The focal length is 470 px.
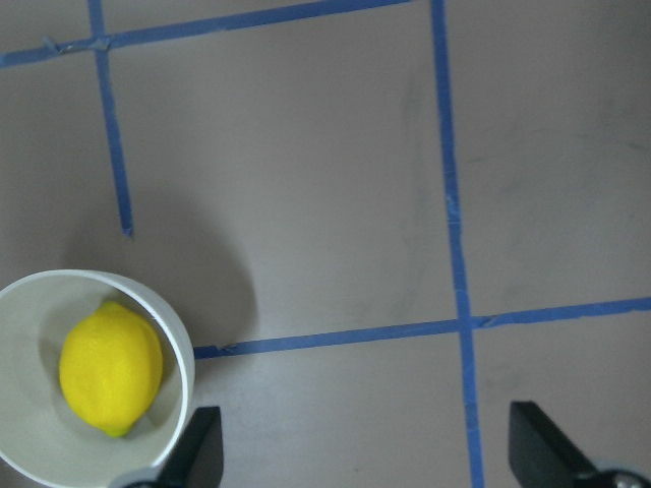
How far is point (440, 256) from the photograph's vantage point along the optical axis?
0.347 metres

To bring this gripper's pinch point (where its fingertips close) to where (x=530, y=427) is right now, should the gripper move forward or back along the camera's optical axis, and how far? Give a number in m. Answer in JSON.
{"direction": "back", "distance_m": 0.032}

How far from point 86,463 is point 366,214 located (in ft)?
0.871

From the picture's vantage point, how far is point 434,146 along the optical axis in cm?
33.7

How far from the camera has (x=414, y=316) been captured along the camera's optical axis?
35.4cm

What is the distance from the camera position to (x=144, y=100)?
345 millimetres

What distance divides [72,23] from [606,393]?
0.479 m

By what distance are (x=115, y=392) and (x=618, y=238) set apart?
36.5cm

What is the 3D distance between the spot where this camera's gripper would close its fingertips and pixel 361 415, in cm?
22.0

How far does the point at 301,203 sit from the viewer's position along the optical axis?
0.348 meters

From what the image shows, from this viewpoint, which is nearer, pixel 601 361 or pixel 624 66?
pixel 624 66

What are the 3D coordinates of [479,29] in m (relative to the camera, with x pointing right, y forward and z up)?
(0.105, 0.325, 0.148)

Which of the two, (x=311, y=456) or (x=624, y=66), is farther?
(x=311, y=456)

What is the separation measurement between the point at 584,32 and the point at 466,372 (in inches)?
10.02

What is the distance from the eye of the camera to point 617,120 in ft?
1.074

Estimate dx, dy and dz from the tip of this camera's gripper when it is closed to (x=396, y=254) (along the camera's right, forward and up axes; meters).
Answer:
(0.039, 0.189, 0.050)

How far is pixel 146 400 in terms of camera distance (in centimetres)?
33.3

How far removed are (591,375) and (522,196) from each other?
5.69 inches

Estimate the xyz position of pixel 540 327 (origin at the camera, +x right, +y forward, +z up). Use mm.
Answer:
(157, 349, -62)

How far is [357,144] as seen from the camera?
340mm

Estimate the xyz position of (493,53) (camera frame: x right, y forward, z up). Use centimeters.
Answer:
(11.5, 32.7, 13.2)

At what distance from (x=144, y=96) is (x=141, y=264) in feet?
0.412

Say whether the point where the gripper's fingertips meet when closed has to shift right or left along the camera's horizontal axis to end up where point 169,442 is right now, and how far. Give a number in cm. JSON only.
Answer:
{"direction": "left", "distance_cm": 11.4}

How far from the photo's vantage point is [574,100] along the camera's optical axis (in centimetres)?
32.7
